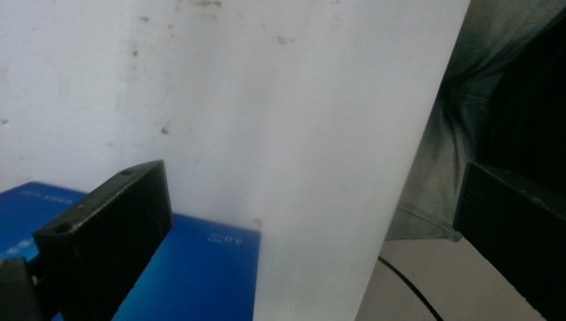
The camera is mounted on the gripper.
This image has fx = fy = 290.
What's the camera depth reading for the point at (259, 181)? approximately 0.307 m
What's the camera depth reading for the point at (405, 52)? approximately 0.277 m
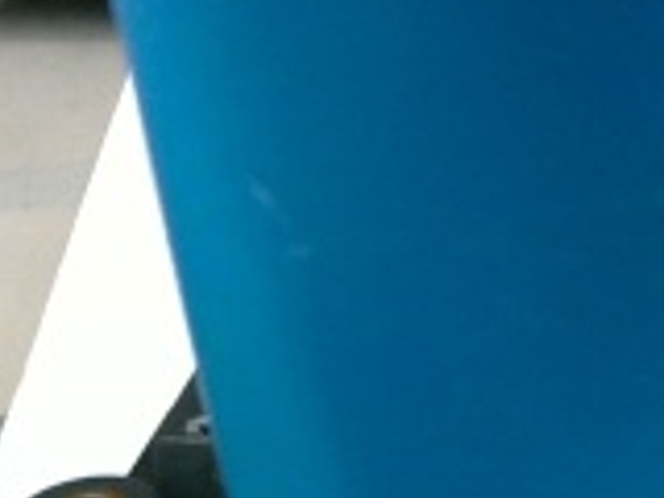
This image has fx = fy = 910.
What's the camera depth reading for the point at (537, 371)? approximately 0.043 m
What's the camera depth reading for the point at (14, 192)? approximately 1.448 m
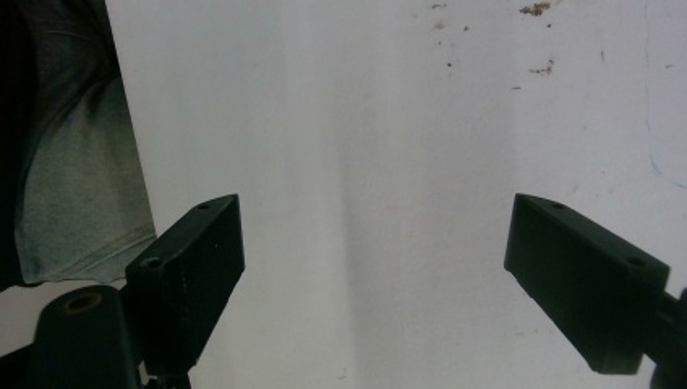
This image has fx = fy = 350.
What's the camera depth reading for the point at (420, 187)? approximately 0.210 m
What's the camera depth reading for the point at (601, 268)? approximately 0.071 m
